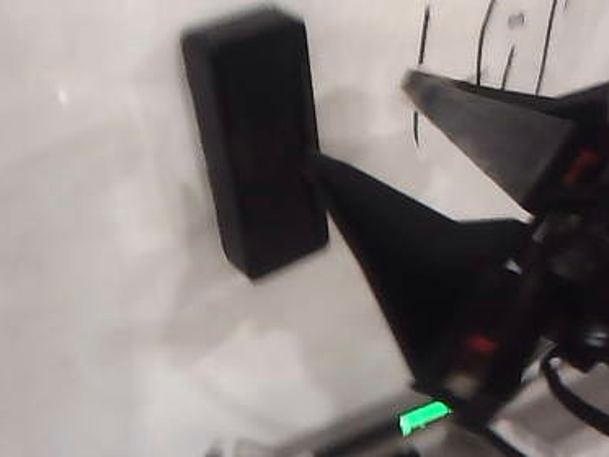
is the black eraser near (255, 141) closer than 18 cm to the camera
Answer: No
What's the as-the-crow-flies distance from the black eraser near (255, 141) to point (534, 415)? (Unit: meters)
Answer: About 0.351 m
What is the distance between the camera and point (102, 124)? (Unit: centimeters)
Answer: About 31.8 cm
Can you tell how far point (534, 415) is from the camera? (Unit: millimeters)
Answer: About 569 mm
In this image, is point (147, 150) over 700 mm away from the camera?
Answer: No
